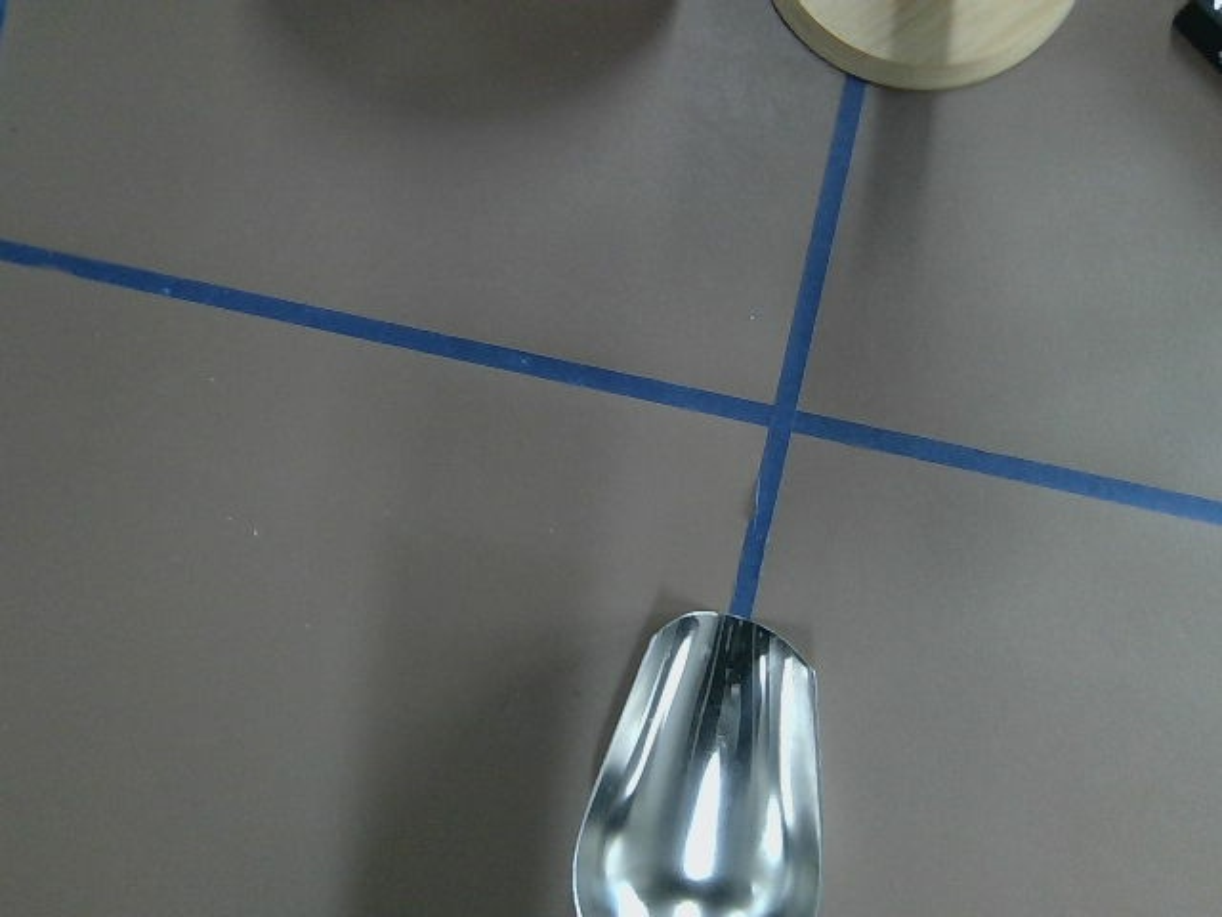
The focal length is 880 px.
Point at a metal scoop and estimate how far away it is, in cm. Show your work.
Position in the image: (701, 826)
Edges: (604, 764), (818, 764)
Size in pixels = 818 - 604 = 214 px
Real size ≈ 8.9 cm
Depth = focal length · real size / size in pixels = 880 · 8.9 / 214 = 36.6 cm
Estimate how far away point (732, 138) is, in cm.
40.0
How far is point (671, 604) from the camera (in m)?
0.39
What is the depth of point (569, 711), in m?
0.39
